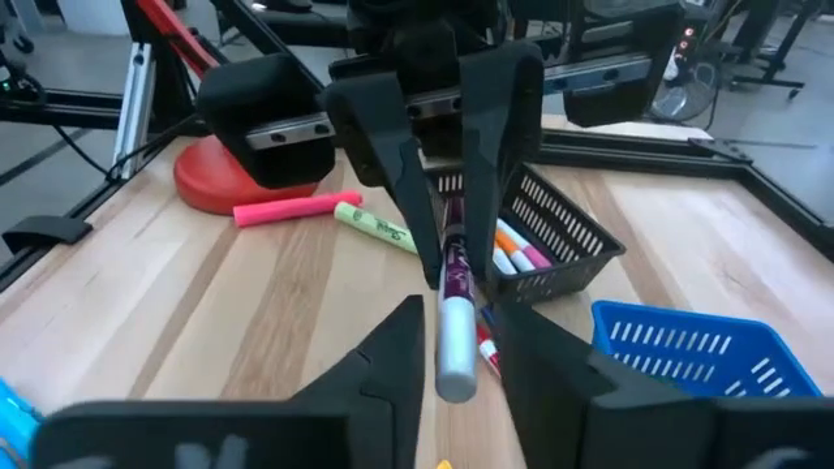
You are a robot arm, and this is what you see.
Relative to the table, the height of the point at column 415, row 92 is 183 mm.
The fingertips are 163 mm off the table.
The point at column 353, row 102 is 186 mm above the table.
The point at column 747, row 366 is 33 mm above the table.
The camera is 243 mm above the table.
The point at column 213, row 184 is 23 mm above the table.
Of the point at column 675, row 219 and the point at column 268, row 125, the point at column 675, row 219 is lower.
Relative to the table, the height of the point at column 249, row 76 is 187 mm.
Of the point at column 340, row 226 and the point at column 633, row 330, the point at column 633, row 330 is higher.
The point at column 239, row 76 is 186 mm above the table.
